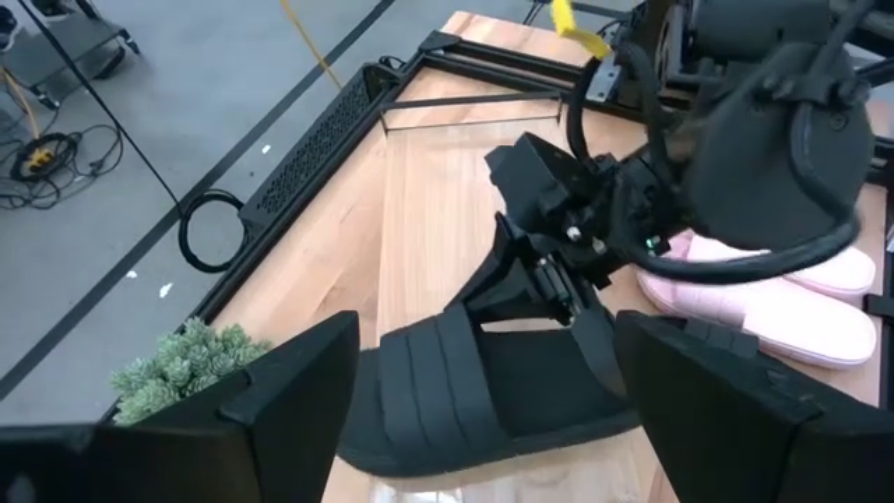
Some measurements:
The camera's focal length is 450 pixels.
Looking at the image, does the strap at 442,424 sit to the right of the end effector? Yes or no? no
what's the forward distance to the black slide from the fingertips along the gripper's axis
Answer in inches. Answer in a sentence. It's 5.7 inches.
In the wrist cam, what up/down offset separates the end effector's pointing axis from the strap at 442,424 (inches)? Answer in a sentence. You need 5.8 inches down.
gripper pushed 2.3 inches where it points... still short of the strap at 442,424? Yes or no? yes
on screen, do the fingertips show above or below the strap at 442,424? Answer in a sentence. The fingertips appear above the strap at 442,424 in the camera image.
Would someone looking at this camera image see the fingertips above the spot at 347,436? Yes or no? Yes.
